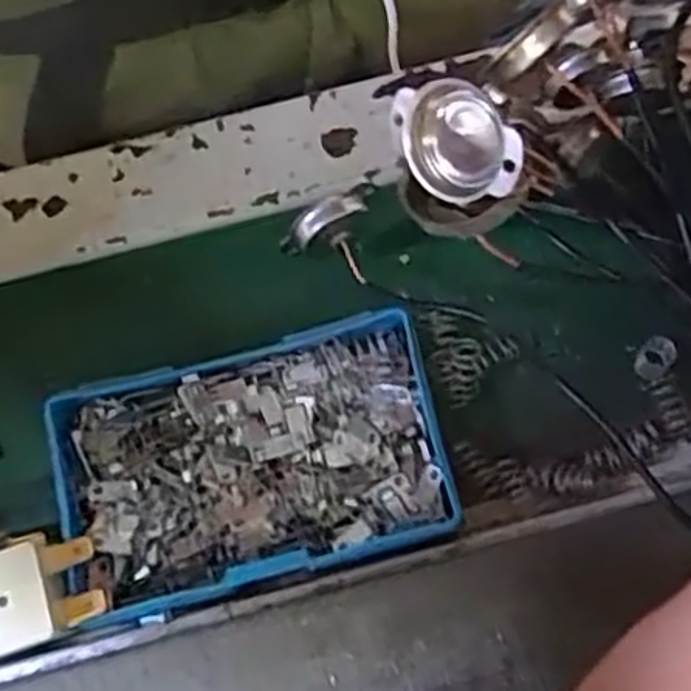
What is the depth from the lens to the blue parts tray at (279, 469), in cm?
28.6
